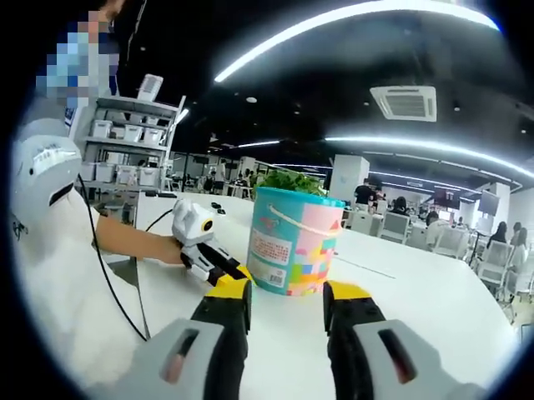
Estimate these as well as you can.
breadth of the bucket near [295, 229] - 175 millimetres
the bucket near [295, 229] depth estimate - 304 millimetres
